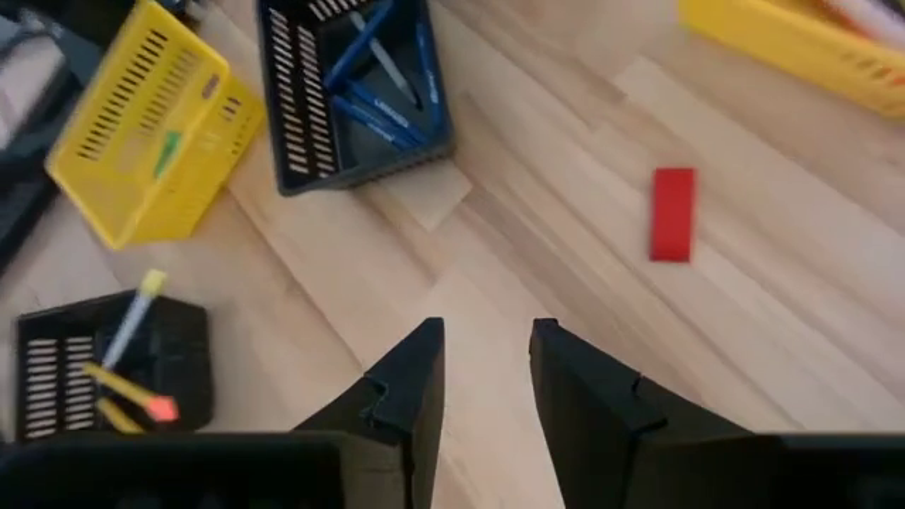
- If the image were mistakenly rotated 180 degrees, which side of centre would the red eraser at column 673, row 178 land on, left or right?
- left
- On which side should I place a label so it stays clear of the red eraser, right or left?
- left
